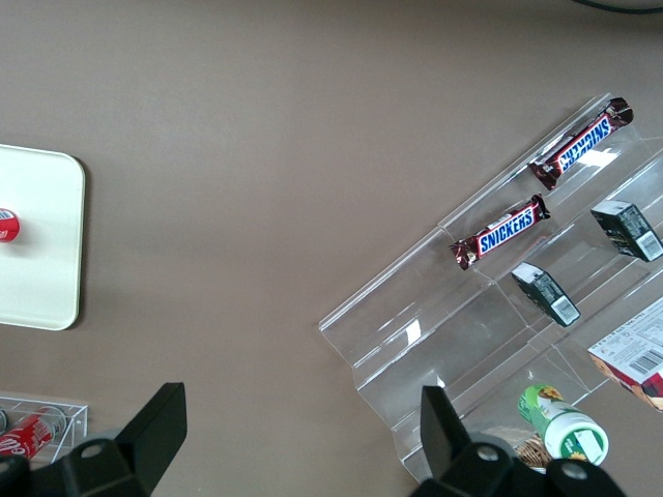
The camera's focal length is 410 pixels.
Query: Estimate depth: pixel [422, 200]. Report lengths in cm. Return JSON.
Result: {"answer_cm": 59.6}
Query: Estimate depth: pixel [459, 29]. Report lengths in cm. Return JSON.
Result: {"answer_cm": 56.4}
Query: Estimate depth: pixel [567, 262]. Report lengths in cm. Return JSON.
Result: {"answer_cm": 59.8}
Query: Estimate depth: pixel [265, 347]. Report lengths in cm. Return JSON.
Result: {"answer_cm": 62.6}
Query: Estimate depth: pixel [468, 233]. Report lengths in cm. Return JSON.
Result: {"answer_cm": 58.9}
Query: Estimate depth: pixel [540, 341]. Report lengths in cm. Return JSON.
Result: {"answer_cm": 59.7}
